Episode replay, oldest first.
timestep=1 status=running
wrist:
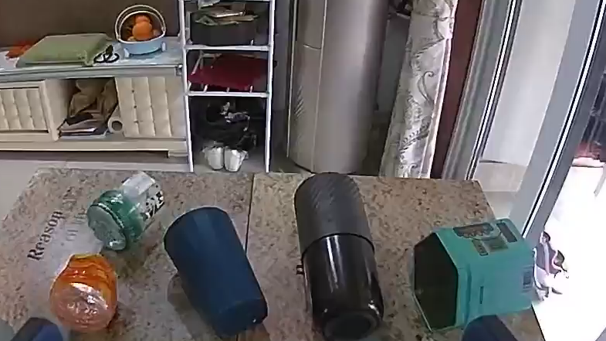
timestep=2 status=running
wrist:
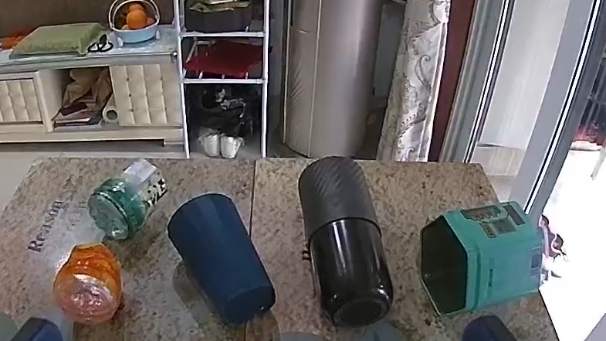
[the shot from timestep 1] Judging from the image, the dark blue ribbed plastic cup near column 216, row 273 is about 0.127m long.
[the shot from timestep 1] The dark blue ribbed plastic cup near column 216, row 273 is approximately 0.068m in width.
